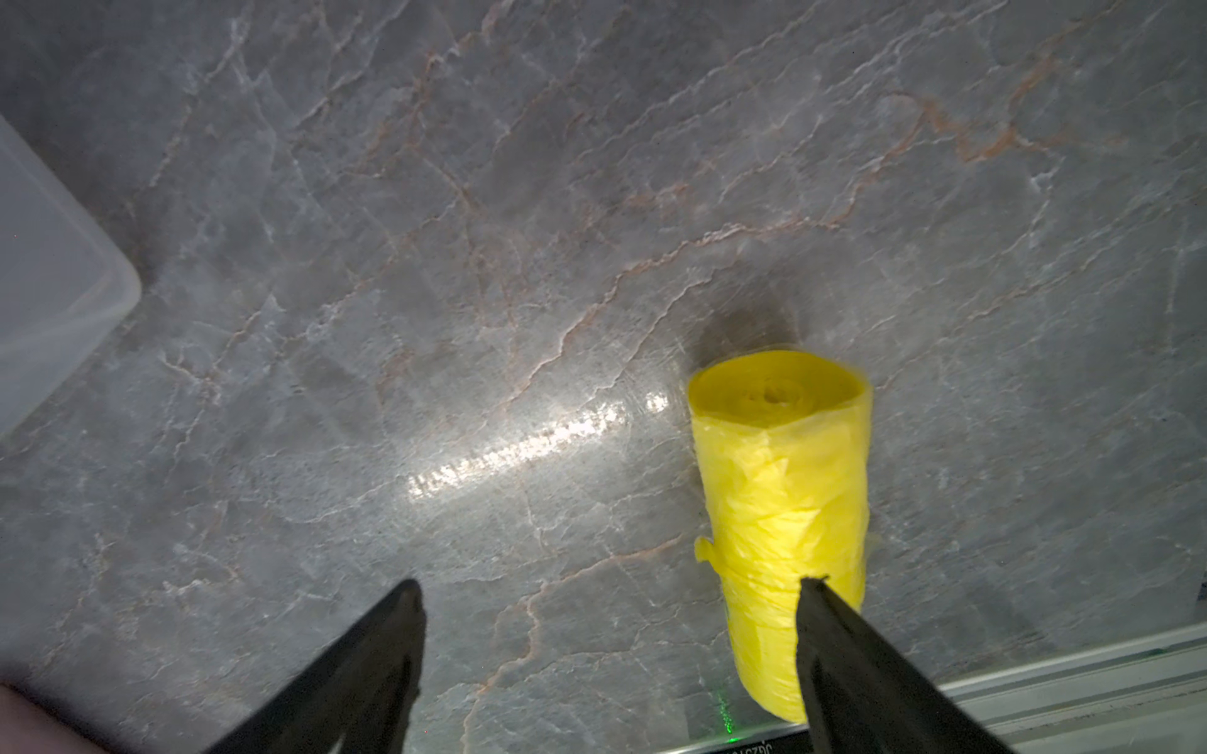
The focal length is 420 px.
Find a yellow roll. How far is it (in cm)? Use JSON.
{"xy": [781, 406], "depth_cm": 11.5}
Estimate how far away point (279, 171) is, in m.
0.126
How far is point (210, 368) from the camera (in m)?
0.150
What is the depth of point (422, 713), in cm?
23.0
